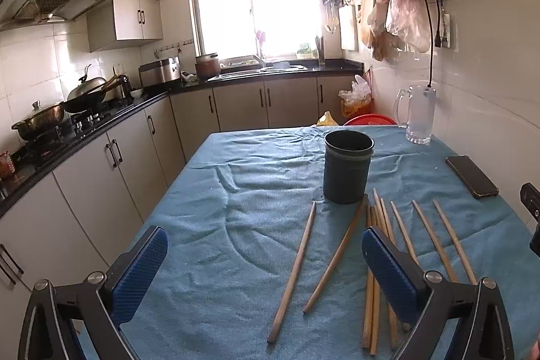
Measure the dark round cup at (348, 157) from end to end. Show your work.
Real size ≈ 12.6 cm
Opposite edges: (347, 204), (349, 129)
Size in pixels = √((349 − 347)² + (204 − 129)²) = 75 px
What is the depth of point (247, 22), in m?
1.88
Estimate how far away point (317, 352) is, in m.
0.16
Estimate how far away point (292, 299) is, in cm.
22.1
